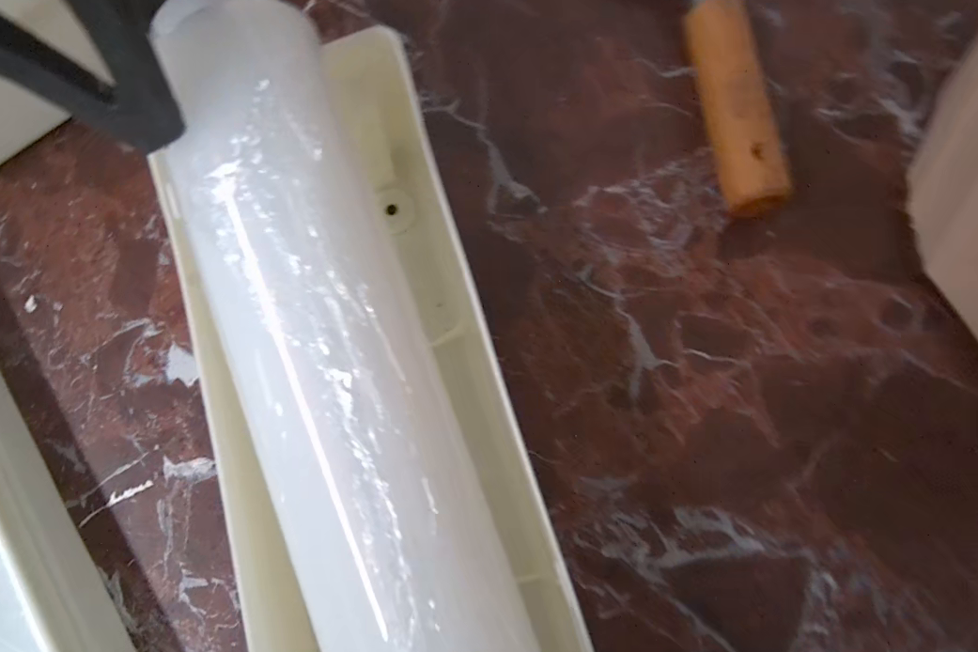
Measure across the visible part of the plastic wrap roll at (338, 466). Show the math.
Actual size ≈ 4.9 cm
Endpoints: (271, 490), (456, 425)
Size in the image = sqrt((456 - 271)^2 + (490 - 425)^2) = 196 px
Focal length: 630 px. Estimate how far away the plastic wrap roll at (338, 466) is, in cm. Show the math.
Depth = focal length * actual size / size in the image = 630 * 4.9 / 196 = 15.8 cm
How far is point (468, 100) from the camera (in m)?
0.274
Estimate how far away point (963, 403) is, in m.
0.220
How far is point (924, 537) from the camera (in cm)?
21.1
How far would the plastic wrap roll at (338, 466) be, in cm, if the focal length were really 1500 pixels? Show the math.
Depth = focal length * actual size / size in the image = 1500 * 4.9 / 196 = 37.5 cm
